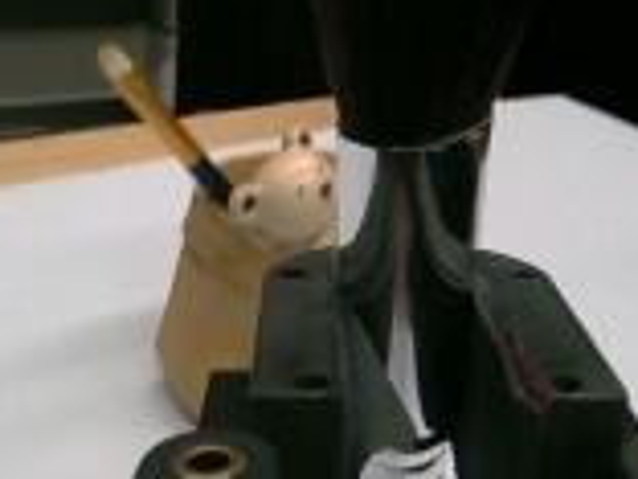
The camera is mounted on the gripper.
**Give me the depth of the point at 87,223.
[a] 27.0 centimetres
[b] 42.0 centimetres**
[b]

**depth from camera for the point at 402,194
[a] 34.4 centimetres
[b] 8.6 centimetres
[c] 13.7 centimetres
[d] 21.7 centimetres**
[b]

**I'd like the distance from the camera to the point at 2,272.
[a] 37.4 centimetres
[b] 101.6 centimetres
[c] 167.5 centimetres
[d] 61.6 centimetres**
[a]

